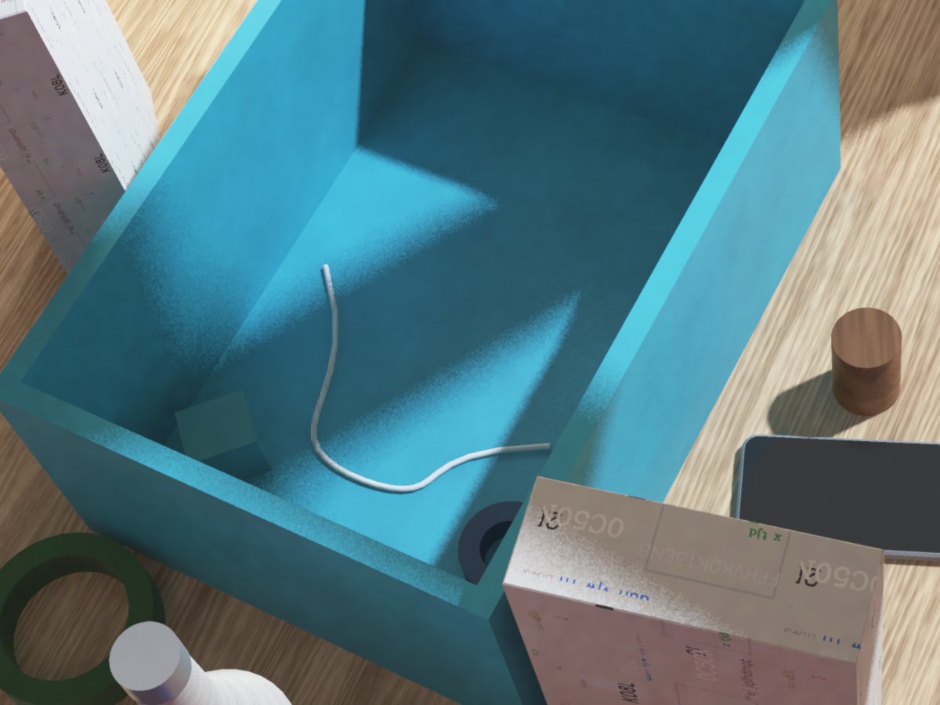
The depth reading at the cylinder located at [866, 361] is 1147 mm.
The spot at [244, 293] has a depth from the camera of 1278 mm.
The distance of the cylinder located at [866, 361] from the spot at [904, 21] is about 282 mm.
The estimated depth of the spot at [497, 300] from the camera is 1268 mm.
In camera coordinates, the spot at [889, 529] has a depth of 1149 mm.
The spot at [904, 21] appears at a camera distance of 1324 mm.
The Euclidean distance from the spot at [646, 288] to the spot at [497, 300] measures 220 mm.
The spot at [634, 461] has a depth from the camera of 1108 mm.
